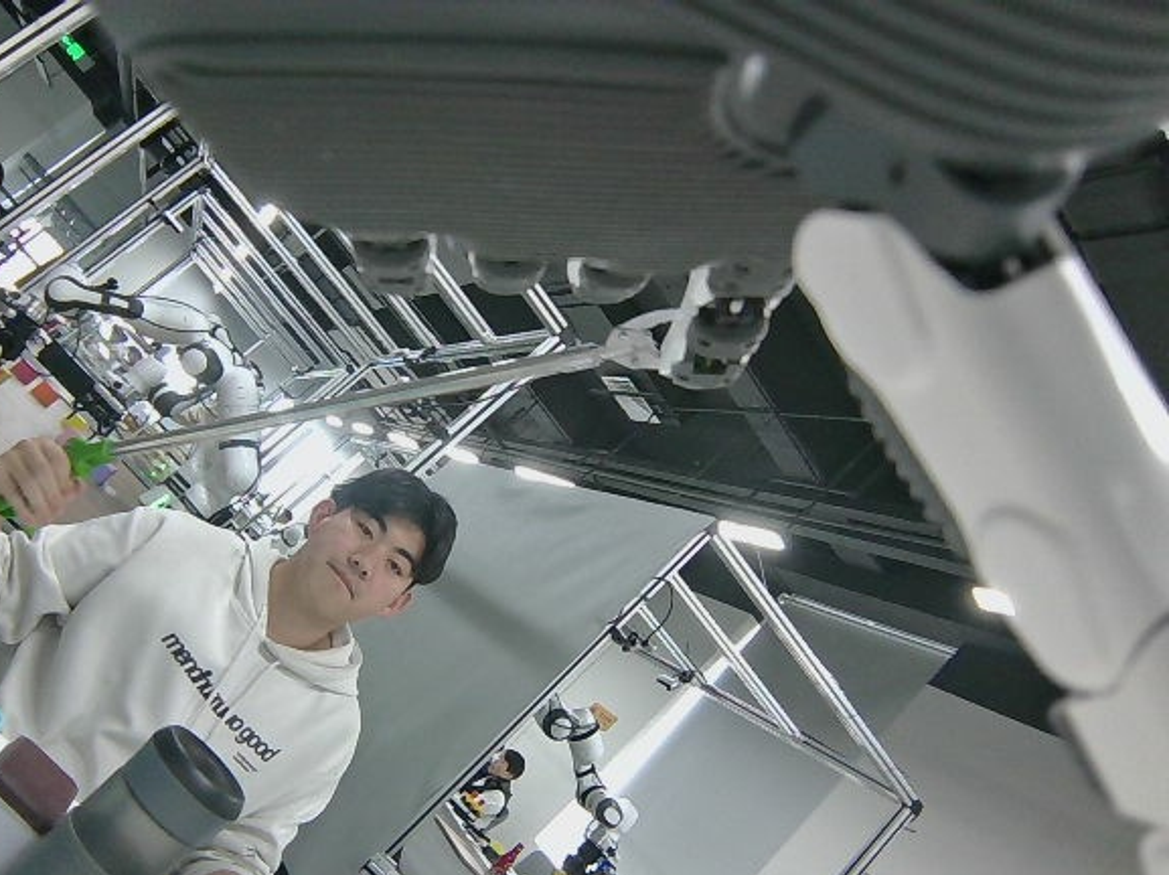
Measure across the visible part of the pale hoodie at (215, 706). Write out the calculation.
True span: about 57.7 cm
Opposite edges: (20, 532), (325, 805)
Span in the image = sqrt((325 - 20)^2 + (805 - 532)^2) = 409 px
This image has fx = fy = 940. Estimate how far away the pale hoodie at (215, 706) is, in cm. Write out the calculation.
Distance from the camera = focal length * true span / span in the image = 940 * 57.7 / 409 = 132.6 cm
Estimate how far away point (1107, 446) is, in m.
0.08
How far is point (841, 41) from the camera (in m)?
0.07
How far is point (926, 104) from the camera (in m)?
0.07
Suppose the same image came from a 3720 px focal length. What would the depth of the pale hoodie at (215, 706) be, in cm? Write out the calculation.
Distance from the camera = focal length * true span / span in the image = 3720 * 57.7 / 409 = 524.8 cm
